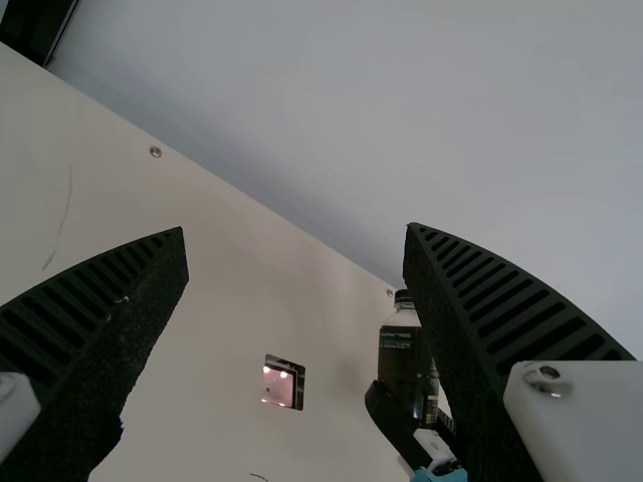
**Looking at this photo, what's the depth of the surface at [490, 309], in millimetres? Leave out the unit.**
93

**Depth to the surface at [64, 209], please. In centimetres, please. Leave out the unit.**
34.8

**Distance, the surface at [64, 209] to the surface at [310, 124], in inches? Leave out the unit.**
11.1

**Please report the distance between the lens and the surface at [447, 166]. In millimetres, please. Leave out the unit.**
540

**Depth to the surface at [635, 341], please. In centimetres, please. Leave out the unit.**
89.3

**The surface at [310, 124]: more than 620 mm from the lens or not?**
no

